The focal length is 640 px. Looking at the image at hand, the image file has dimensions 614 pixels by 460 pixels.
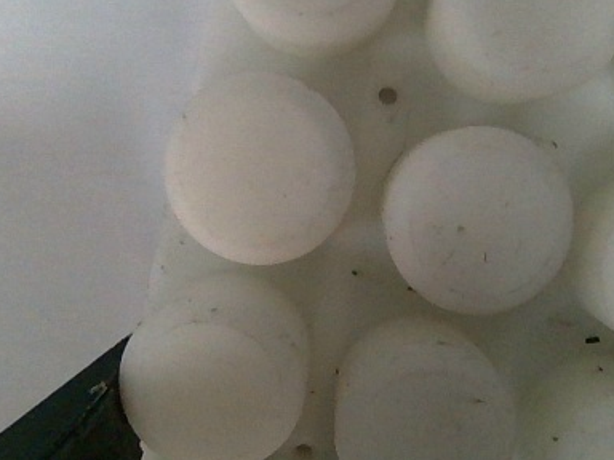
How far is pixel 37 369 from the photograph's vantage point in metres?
0.120

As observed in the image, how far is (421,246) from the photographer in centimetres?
8.1

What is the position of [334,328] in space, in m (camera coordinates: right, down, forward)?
(0.004, 0.015, 0.100)

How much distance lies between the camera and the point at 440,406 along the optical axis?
0.273 feet

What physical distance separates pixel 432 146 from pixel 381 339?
2.8 centimetres

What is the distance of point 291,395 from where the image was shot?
0.085 meters

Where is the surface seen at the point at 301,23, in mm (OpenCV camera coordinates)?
(-1, -27, 81)

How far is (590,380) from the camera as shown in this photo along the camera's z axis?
0.091 m

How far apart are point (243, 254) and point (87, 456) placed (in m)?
0.032

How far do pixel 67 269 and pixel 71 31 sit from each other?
4.2cm

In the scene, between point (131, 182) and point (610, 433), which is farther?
point (131, 182)

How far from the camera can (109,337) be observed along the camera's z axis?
118 mm

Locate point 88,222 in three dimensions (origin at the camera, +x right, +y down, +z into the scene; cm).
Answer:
(-3.8, -0.1, 11.5)

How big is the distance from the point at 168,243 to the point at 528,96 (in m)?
0.056

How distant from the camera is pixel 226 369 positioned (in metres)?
0.083

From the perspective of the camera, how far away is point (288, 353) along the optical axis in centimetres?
8.5

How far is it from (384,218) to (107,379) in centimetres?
4.3

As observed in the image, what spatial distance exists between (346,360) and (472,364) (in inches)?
0.78

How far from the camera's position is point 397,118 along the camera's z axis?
9.5cm

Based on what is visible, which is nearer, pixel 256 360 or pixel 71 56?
pixel 256 360

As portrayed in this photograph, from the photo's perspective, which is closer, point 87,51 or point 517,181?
point 517,181
